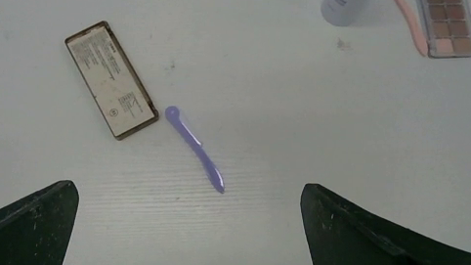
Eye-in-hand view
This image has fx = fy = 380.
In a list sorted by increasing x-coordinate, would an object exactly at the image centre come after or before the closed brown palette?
After
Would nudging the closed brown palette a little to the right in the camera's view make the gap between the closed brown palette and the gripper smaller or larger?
Smaller
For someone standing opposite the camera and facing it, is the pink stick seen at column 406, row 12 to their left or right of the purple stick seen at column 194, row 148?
Left
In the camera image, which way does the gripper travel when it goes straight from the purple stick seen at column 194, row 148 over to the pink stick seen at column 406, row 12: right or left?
Right
